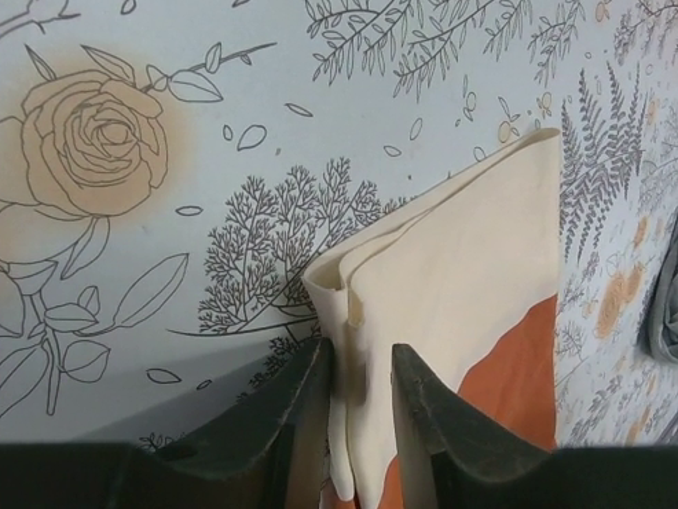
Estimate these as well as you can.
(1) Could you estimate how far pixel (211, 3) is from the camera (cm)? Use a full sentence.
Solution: Pixel (211, 3) sits 11.1 cm from the camera.
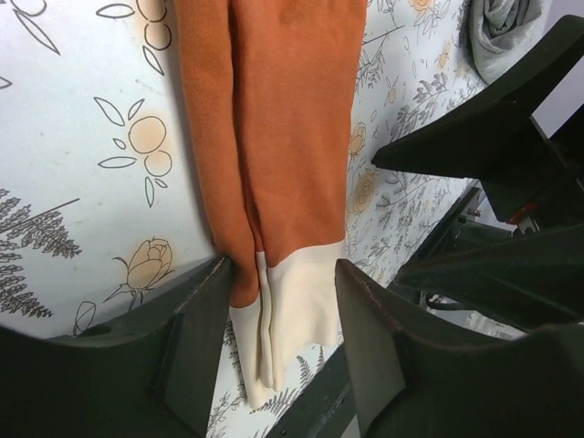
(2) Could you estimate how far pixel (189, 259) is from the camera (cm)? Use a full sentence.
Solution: Pixel (189, 259) sits 13.7 cm from the camera.
